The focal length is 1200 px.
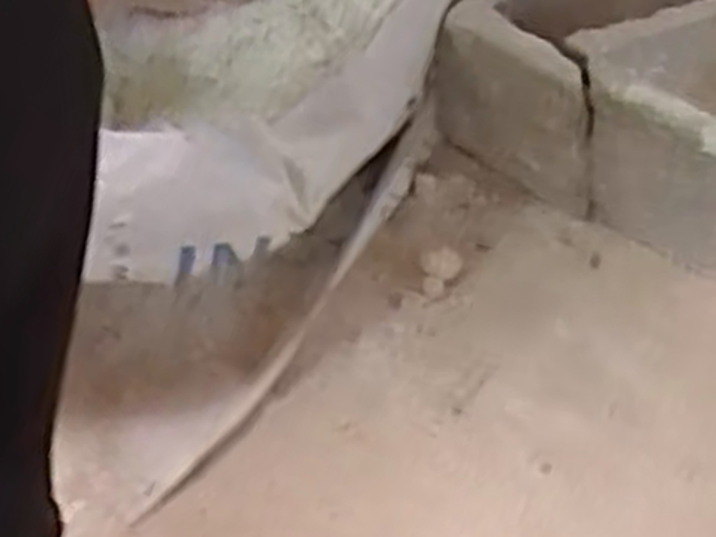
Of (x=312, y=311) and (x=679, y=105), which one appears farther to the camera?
(x=312, y=311)

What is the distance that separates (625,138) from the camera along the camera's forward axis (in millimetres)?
615

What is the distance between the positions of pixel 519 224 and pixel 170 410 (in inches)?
8.58

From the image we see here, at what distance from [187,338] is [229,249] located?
0.07m

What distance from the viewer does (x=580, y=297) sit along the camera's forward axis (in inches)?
25.06

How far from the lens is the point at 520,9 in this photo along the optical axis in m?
0.66

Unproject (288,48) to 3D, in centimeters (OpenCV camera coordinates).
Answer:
(-3.8, -11.8, 64.0)

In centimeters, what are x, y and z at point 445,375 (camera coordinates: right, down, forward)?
(4.6, 5.5, 62.5)

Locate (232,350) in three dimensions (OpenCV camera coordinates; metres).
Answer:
(-0.066, 0.043, 0.643)

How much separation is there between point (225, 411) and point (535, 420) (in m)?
0.16

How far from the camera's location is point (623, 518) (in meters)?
0.57

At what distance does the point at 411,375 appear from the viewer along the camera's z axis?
62.8 centimetres

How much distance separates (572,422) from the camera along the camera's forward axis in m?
0.60

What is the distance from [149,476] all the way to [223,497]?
0.04m

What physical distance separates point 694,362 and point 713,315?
1.12 inches

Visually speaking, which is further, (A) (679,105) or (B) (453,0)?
(B) (453,0)

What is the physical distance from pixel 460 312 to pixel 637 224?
0.11 meters

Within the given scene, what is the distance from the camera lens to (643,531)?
0.57 metres

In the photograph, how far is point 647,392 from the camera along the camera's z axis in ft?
1.98

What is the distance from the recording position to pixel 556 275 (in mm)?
648

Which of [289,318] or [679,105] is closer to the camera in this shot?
[679,105]
